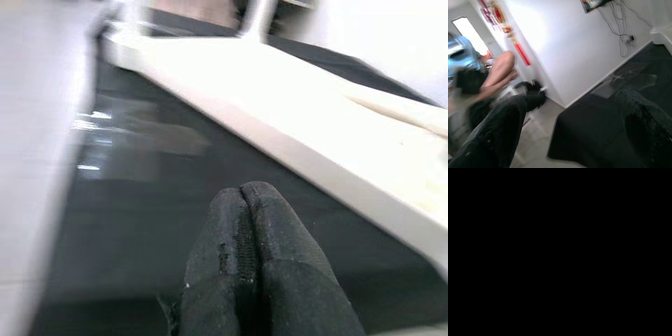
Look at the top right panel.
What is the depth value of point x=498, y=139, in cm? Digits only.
6.5
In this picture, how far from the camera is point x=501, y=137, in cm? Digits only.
6.7
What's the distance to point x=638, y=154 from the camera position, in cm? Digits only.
7.4
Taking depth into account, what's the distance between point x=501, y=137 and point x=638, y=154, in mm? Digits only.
71
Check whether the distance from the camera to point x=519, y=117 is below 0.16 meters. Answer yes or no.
Yes
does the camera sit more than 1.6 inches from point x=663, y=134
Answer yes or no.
Yes
